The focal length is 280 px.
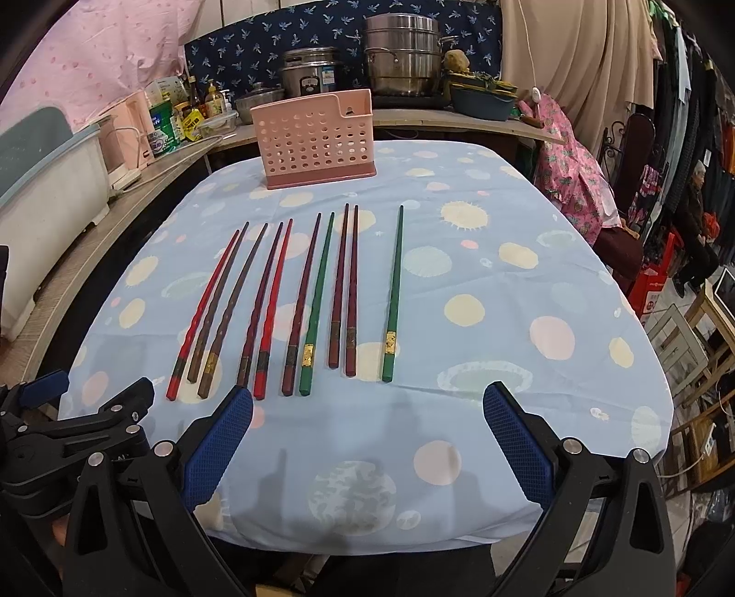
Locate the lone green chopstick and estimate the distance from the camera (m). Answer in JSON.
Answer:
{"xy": [394, 294], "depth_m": 0.247}

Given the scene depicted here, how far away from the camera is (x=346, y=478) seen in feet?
0.49

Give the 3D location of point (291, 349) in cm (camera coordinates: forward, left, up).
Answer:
(21.1, 6.0, -3.1)

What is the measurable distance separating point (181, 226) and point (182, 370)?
295 millimetres

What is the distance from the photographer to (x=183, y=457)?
2.39 inches

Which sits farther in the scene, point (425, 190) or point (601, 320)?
point (425, 190)

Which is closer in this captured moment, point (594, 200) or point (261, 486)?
point (261, 486)

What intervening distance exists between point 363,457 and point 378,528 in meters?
0.05

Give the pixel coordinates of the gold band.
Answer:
(391, 343)

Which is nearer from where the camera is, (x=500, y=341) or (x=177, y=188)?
(x=500, y=341)

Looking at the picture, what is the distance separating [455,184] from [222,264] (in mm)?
344

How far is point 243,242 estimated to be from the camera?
0.32 m

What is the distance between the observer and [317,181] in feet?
1.38

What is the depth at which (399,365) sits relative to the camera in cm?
20.2

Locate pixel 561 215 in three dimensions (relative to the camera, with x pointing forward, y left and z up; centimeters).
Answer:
(33.7, -28.6, 13.9)

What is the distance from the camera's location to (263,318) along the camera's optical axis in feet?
0.79

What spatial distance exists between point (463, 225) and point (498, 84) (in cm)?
69.4

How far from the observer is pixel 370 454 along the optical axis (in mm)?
159

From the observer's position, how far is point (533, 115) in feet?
2.72
